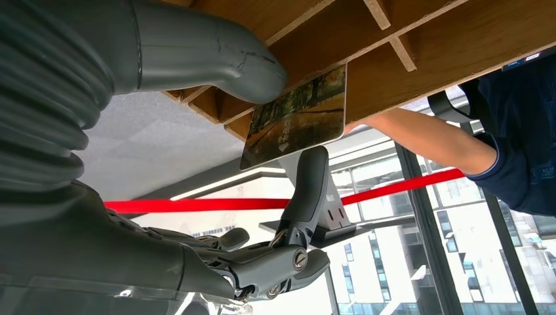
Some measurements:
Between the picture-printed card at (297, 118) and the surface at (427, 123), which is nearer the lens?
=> The picture-printed card at (297, 118).
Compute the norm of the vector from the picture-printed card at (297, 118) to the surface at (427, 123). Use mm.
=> 456 mm.
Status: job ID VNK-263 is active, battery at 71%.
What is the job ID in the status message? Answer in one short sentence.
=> The job ID is VNK-263.
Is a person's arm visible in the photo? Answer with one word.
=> Yes
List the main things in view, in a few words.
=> Robot hand, picture card, wooden shelving, strip, person's arm, windows
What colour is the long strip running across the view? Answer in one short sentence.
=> The long strip is red.
